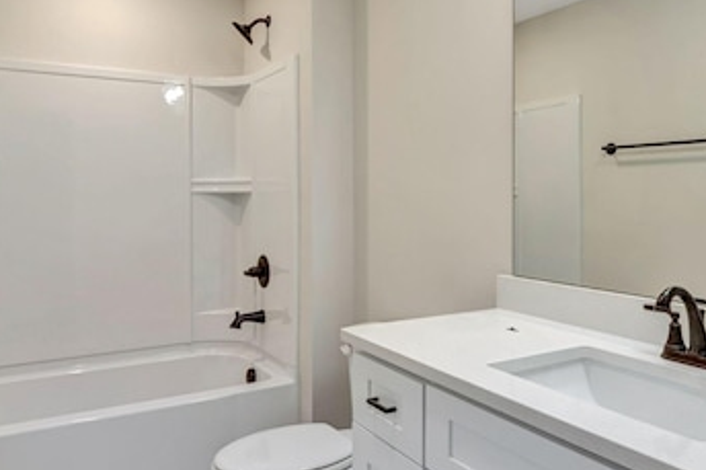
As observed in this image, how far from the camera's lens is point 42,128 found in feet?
9.06

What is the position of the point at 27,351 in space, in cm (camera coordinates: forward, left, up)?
(278, 158, -56)

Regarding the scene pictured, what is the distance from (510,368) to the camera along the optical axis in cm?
122

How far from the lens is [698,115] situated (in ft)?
4.19

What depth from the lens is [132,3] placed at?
292 cm

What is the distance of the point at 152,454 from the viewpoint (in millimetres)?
2376

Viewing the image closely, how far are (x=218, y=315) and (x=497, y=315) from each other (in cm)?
195

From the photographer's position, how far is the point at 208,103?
3153 millimetres

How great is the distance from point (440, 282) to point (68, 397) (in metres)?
1.97

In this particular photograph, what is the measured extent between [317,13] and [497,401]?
196 centimetres

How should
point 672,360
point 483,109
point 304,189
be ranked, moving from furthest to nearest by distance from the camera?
point 304,189 → point 483,109 → point 672,360

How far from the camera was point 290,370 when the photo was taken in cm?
273

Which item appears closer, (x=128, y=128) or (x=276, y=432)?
(x=276, y=432)

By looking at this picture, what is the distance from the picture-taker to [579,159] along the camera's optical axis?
1.57m

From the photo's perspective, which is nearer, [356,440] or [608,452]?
[608,452]

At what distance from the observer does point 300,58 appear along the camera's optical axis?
8.36 feet

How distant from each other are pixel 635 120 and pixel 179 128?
2.37 m

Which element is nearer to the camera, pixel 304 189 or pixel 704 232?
pixel 704 232

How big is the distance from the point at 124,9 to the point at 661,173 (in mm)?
2694

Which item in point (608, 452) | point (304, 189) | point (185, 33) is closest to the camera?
point (608, 452)

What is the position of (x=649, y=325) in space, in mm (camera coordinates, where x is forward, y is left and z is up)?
(1359, -708, -213)

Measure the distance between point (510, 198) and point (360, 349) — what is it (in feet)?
2.35

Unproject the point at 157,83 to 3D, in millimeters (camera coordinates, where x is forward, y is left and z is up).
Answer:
(3001, 1055, 822)
